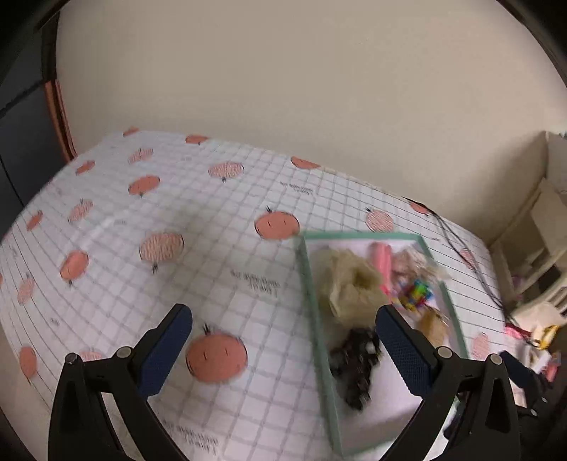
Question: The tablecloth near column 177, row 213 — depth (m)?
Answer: Around 0.334 m

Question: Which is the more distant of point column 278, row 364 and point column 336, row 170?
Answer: Point column 336, row 170

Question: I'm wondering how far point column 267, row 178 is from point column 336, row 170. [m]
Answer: Around 0.166 m

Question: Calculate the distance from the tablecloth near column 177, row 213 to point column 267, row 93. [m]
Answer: Around 0.351 m

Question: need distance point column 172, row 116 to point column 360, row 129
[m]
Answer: Around 0.537 m

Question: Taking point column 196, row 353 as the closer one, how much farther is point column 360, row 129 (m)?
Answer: Around 0.221 m

